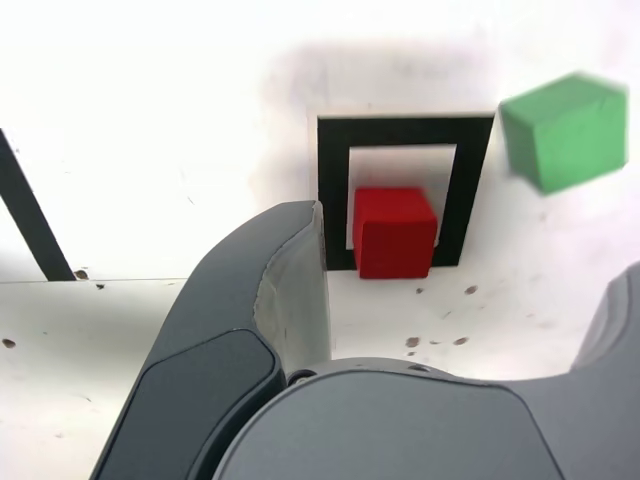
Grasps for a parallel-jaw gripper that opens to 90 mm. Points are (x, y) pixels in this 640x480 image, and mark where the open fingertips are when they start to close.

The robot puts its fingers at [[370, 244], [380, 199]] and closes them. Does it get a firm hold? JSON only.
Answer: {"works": false, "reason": "too_narrow"}

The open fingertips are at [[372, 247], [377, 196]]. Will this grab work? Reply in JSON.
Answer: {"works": false, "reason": "too_narrow"}

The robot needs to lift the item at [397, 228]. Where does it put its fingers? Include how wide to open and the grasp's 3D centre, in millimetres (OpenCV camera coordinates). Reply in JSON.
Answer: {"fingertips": [[351, 270], [409, 161]], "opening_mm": 81, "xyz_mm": [37, -12, 236]}

